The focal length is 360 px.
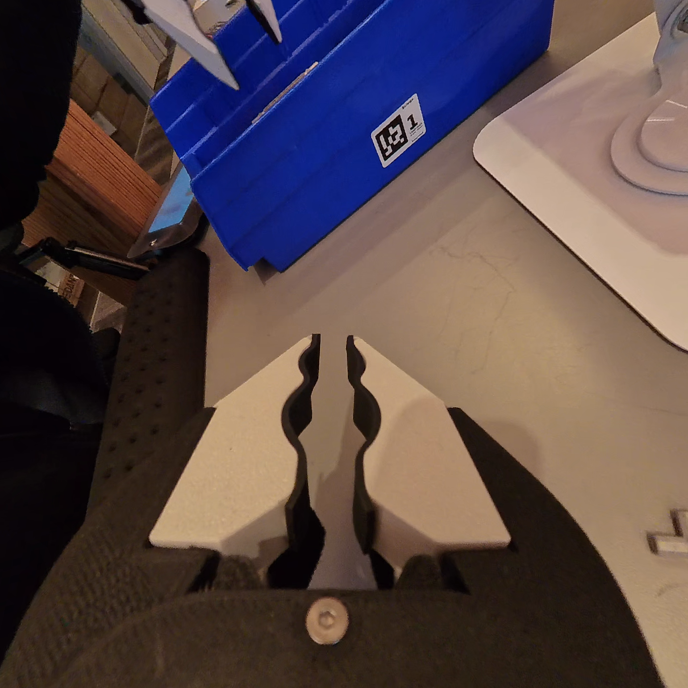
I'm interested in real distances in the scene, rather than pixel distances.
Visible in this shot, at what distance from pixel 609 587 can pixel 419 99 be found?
298 millimetres

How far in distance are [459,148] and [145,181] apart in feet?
2.036

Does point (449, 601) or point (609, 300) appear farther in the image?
point (609, 300)

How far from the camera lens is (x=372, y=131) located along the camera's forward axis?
0.266 meters

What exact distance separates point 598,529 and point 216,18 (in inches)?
35.84

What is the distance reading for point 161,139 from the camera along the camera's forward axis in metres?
3.029

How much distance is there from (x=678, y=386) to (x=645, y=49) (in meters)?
0.228

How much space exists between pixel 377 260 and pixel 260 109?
9.74 inches

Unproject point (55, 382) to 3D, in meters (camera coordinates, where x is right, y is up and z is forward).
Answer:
(-0.258, -0.035, 0.309)

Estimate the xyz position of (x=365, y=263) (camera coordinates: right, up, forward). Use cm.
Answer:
(1.5, 5.8, 27.5)

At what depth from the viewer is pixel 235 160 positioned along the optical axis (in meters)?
0.231

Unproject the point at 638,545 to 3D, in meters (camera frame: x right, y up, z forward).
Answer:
(0.113, -0.078, 0.136)

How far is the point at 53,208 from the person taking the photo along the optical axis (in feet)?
1.832

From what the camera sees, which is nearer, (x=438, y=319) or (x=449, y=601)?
(x=449, y=601)

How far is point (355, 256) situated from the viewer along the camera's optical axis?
0.283 meters

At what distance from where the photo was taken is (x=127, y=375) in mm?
307

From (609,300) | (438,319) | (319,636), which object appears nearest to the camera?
(319,636)

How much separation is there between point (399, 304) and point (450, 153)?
13.5 centimetres

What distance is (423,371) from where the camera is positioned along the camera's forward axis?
0.692 feet

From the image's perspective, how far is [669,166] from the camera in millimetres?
196

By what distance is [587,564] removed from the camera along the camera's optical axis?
0.059 m

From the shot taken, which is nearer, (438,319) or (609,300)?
(609,300)

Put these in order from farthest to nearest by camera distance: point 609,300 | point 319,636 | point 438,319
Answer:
1. point 438,319
2. point 609,300
3. point 319,636
